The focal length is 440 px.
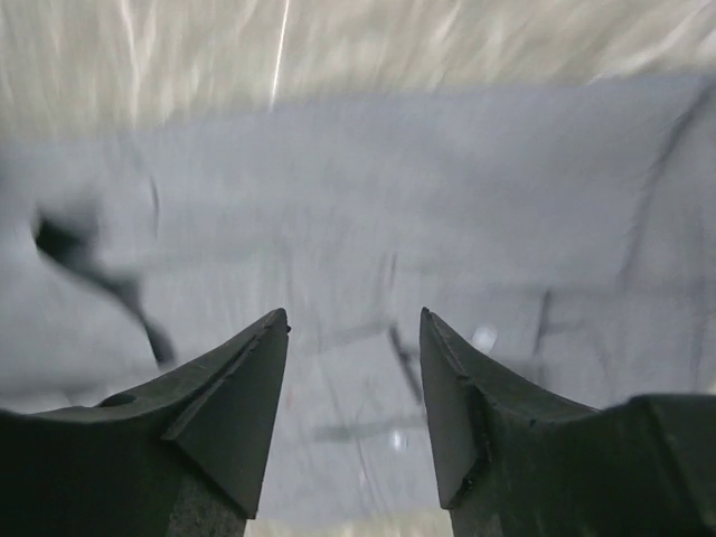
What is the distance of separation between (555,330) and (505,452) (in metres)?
0.201

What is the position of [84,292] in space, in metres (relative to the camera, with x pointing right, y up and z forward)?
(-0.223, -0.021, 0.344)

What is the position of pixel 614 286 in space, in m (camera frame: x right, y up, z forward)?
(0.127, -0.011, 0.223)

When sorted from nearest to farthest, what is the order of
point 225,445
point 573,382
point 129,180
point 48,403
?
point 225,445 → point 573,382 → point 129,180 → point 48,403

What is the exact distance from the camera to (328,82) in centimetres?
25.4

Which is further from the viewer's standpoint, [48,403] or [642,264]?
[48,403]

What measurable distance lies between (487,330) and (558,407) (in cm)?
18.5

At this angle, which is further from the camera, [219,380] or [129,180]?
[129,180]

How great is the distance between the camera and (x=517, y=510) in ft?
0.191

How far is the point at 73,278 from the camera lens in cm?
34.3

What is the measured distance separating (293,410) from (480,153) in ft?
0.671

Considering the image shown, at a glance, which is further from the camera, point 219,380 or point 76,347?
point 76,347

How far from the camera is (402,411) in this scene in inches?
10.79

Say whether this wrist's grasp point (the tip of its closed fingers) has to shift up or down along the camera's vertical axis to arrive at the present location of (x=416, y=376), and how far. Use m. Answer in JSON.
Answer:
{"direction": "down", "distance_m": 0.048}

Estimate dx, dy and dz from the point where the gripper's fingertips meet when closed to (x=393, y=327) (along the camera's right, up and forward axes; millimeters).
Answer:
(21, -18, 117)

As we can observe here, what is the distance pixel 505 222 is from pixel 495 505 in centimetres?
18.8

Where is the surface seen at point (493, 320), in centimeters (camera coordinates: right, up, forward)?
(7.1, -3.0, 24.6)

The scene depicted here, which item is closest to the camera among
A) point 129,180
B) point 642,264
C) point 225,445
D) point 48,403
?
point 225,445

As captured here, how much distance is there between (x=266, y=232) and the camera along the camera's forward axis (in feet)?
0.932

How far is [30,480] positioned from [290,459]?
292mm

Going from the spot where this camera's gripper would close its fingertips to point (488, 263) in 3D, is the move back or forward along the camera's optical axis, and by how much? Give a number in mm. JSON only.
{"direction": "forward", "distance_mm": 93}

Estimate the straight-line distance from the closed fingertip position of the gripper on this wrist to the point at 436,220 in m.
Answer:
0.116

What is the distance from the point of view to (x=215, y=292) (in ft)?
1.001

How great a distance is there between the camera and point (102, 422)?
48mm

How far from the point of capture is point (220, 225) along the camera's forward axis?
0.965 feet

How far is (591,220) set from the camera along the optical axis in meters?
0.221

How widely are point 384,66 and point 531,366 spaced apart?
18.5 centimetres
